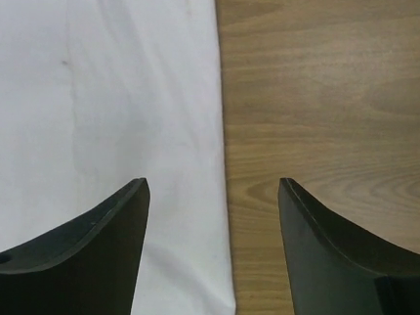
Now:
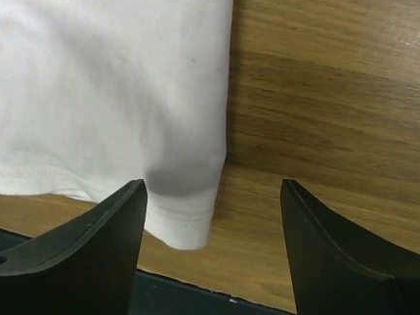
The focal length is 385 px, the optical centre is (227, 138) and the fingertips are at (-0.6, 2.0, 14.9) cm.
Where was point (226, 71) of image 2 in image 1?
[229, 258]
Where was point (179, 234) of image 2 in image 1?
out of view
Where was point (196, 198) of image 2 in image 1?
out of view
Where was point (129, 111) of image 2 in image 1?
[187, 290]
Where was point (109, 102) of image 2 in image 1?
[176, 287]
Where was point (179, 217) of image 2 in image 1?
out of view
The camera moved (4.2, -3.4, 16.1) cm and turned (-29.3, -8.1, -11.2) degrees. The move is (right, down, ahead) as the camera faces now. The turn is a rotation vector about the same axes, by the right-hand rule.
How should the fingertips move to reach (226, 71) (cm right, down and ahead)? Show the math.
Match in image 1: (229, 258)
Lens distortion: small
With the camera's turn undone = (229, 258) rotated by (29.3, 8.1, 11.2) degrees = (280, 61)
Parallax in x = 280 - 226 = 54 px
Pixels from centre = 280 - 227 = 53 px
Depth = (focal length * move right - pixels from centre * move ahead) / parallax = (385 * 4.2 - 53 * 16.1) / 54 = (1617 - 853.3) / 54 = 763.7 / 54 = 14.1 cm
Right of the camera = (x - centre x) * depth / focal length = (226 - 227) * 14.1 / 385 = 0.0 cm
Down from the camera = (y - centre y) * depth / focal length = (71 - 138) * 14.1 / 385 = -2.5 cm
From the fingertips = (right, down, depth) - fingertips = (0.0, -2.5, 14.1) - (-0.6, 2.0, 14.9) = (0.6, -4.5, -0.8) cm
Would closing now pinch that exact spot? no
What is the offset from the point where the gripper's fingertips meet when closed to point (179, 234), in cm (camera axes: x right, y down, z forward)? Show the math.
Match in image 1: out of view, so can't triangulate
Estimated depth ~ 16.6 cm
Right of the camera = (x - centre x) * depth / focal length = (179 - 227) * 16.6 / 385 = -2.1 cm
Down from the camera = (y - centre y) * depth / focal length = (234 - 138) * 16.6 / 385 = 4.1 cm
From the fingertips = (right, down, depth) - fingertips = (-2.1, 4.1, 16.6) - (-0.6, 2.0, 14.9) = (-1.5, 2.1, 1.7) cm
Would closing now pinch that exact spot? no
